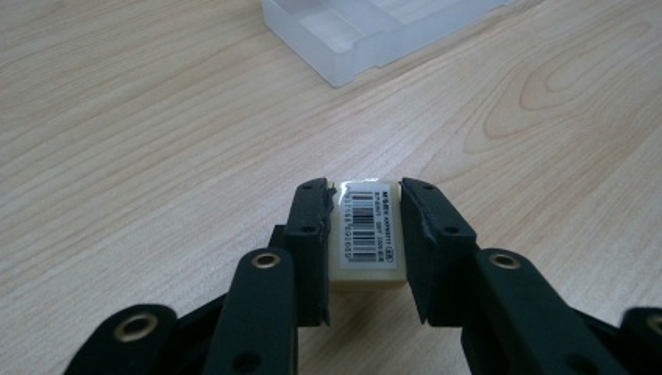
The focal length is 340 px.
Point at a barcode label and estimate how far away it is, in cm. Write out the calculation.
Location: (366, 199)
Endpoints: (341, 225), (391, 225)
Size in the image = 391 - 341 = 50 px
Physical size ~ 1.4 cm
Distance from the camera = focal length * physical size / size in the image = 340 * 1.4 / 50 = 9.5 cm
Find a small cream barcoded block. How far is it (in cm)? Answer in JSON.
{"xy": [366, 244], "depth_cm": 9.4}
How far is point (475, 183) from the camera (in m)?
0.140
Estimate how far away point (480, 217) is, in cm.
13.1
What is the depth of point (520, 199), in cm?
13.6
